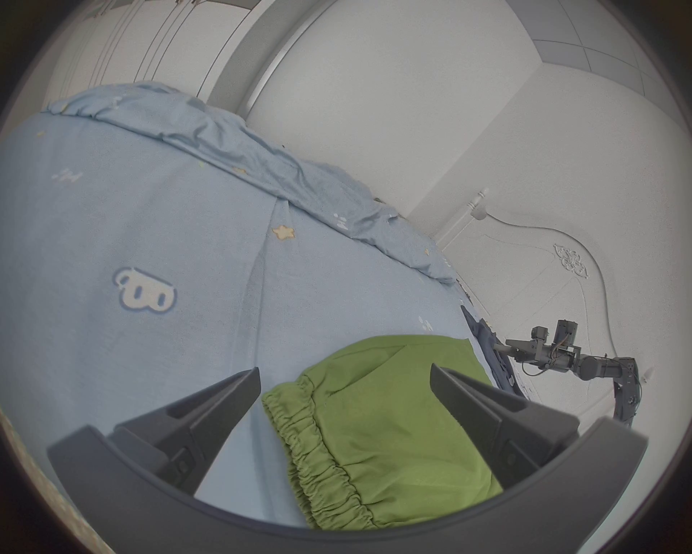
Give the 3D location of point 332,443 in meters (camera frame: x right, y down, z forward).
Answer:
(-0.009, 0.106, 0.095)

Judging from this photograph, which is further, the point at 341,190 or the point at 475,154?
the point at 475,154

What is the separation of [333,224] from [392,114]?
1.297 metres

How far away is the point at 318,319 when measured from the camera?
0.188 meters

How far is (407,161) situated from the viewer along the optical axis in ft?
4.328

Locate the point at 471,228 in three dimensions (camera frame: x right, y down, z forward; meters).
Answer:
(0.815, -0.314, 1.048)

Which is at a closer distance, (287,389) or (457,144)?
(287,389)

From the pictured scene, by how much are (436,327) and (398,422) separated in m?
0.277

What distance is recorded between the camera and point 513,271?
2.555 ft

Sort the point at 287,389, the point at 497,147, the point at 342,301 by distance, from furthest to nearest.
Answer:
the point at 497,147
the point at 342,301
the point at 287,389

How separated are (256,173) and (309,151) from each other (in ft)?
3.543

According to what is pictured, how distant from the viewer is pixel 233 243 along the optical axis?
0.596 feet

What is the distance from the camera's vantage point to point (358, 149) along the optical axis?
1.202 metres

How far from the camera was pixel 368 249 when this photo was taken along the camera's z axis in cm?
43.1

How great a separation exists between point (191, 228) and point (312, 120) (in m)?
1.308

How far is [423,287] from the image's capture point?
0.504 metres

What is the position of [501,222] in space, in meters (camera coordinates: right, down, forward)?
(0.923, -0.325, 0.888)

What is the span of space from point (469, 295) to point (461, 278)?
11.8cm

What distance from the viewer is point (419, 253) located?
59.3cm

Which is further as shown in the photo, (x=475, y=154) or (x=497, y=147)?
(x=475, y=154)

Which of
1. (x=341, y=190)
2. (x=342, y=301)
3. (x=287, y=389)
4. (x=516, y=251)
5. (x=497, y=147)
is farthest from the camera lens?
(x=497, y=147)

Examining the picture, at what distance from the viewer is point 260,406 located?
0.327ft

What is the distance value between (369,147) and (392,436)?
153.8 cm
